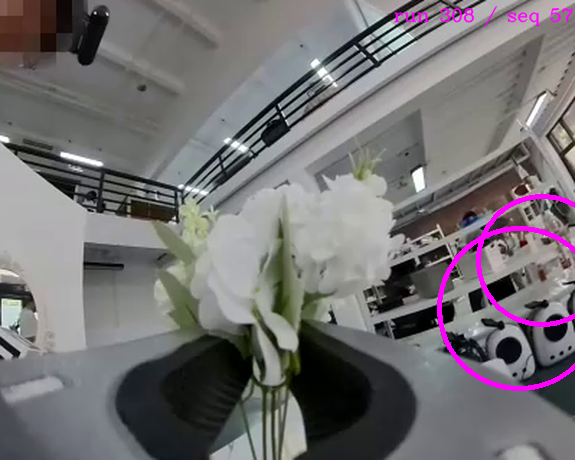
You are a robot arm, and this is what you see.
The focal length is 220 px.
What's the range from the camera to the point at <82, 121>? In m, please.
3.80 m.
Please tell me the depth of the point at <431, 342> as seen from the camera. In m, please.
1.65 m.
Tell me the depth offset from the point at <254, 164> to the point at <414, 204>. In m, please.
-0.69 m.
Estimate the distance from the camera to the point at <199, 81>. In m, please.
4.13 m.
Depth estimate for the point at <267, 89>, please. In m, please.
5.05 m.
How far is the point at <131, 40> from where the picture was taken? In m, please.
2.84 m.
